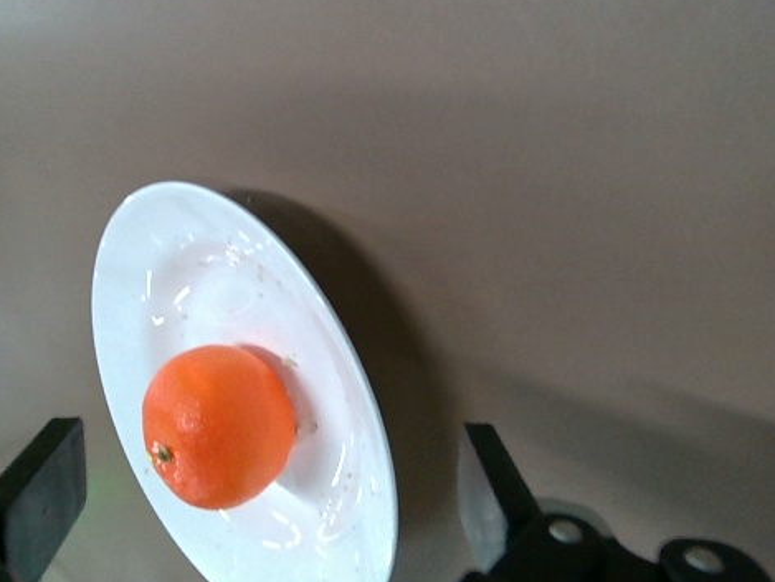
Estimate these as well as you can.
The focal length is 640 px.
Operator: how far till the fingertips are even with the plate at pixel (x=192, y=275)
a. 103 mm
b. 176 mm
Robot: b
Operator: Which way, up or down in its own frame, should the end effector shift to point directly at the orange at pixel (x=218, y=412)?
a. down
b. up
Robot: a
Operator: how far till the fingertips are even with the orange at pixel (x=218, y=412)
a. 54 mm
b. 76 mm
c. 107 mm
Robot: c
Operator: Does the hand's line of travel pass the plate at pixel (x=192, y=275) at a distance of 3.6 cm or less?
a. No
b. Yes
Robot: a
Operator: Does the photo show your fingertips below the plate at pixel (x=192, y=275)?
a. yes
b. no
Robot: a
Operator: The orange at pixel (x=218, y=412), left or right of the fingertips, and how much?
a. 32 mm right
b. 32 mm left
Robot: b
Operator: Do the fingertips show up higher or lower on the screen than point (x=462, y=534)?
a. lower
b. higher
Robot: b
